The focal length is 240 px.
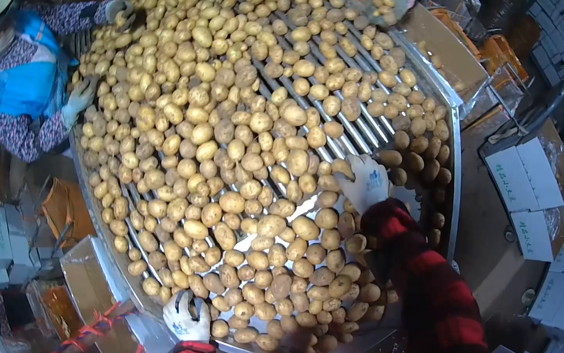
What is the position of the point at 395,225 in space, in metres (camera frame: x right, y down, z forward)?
(0.195, 0.085, 0.378)

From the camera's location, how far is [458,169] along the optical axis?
0.491m

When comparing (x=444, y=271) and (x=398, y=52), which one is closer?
(x=444, y=271)

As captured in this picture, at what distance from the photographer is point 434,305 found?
0.256 meters

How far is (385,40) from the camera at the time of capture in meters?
0.557

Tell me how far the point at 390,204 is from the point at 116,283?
71.3 cm

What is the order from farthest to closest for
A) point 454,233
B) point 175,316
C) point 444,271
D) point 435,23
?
point 435,23
point 454,233
point 175,316
point 444,271

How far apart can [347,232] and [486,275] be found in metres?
1.584

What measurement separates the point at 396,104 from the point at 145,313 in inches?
32.41

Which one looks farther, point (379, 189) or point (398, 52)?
point (398, 52)

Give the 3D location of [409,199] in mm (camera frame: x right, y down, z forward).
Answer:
(305, 55, 523)

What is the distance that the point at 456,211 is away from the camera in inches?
18.93

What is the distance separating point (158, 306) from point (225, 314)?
0.623 feet

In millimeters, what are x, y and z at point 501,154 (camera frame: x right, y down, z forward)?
(1265, -126, 958)

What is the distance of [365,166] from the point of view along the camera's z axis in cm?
44.6

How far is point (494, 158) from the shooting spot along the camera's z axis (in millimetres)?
1008

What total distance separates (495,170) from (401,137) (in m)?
1.072

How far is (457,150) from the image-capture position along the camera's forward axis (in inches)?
19.67

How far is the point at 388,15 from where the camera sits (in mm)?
464

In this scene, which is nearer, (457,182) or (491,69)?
(457,182)

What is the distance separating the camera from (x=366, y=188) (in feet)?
1.410

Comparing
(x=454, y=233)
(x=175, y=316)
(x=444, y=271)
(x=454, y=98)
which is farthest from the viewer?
(x=454, y=98)

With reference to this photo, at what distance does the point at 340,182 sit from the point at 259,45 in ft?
1.309
